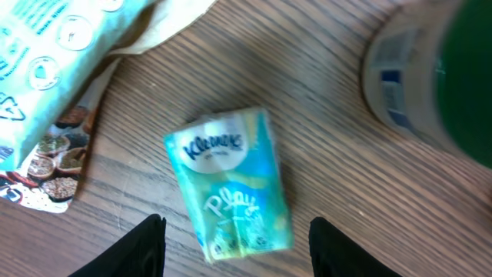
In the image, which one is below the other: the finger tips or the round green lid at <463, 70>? the finger tips
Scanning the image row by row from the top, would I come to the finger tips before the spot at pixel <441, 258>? yes
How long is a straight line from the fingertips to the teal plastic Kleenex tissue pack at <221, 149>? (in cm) 4.0 centimetres
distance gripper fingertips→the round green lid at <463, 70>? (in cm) 8.2 centimetres
